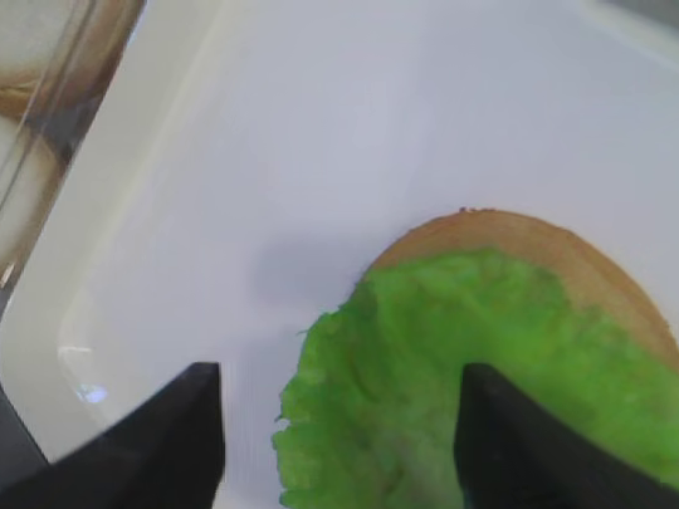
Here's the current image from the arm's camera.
The distance separating the leaf seen at (416, 390) from the fingertips is 2.1 inches.
